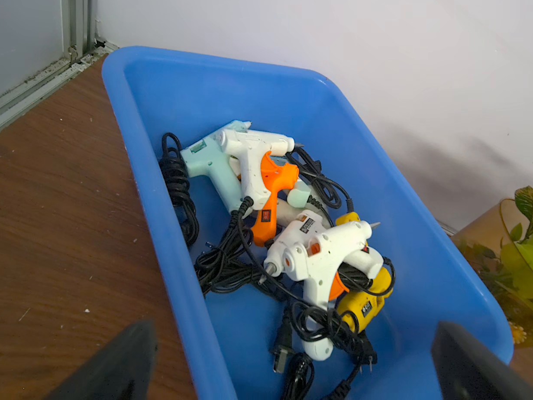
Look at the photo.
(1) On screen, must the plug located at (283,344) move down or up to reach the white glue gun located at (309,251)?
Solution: Up
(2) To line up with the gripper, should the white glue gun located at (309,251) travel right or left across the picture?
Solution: Left
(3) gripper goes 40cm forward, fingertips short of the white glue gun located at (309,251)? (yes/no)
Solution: No
